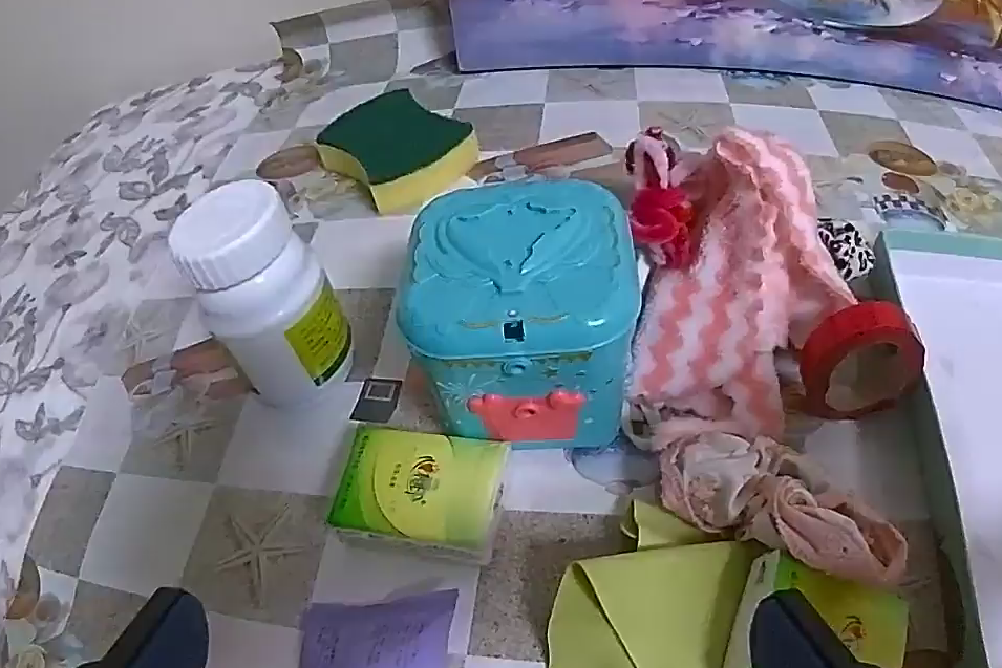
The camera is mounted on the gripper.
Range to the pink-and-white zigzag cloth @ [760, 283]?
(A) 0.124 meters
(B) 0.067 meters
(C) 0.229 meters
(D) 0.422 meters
(C) 0.229 meters

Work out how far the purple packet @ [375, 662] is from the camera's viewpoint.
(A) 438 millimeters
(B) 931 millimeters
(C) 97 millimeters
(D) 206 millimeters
(D) 206 millimeters

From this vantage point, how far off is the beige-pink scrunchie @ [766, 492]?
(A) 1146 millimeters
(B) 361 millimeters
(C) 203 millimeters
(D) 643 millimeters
(C) 203 millimeters

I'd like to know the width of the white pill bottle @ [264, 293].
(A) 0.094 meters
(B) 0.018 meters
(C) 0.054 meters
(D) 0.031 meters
(C) 0.054 meters

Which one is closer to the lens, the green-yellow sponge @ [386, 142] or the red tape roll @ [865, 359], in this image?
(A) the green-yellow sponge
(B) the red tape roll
(B) the red tape roll

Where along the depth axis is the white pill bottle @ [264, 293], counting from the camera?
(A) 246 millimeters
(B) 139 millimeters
(A) 246 millimeters

